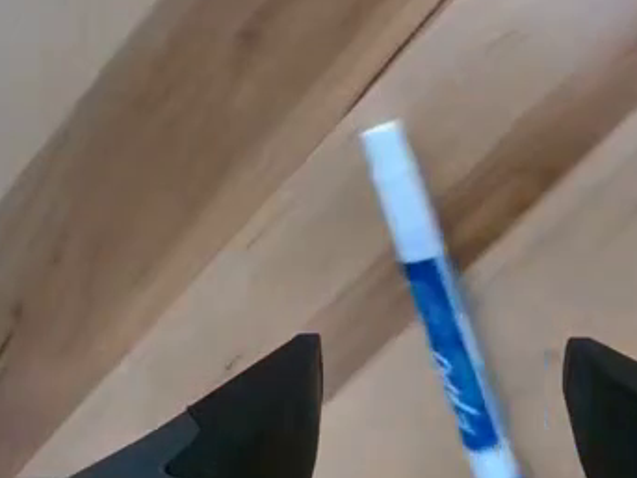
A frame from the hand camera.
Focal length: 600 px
(1) Is the separation between the blue marker at column 442, row 343 and the tool tip below 7 centimetres?
Solution: Yes.
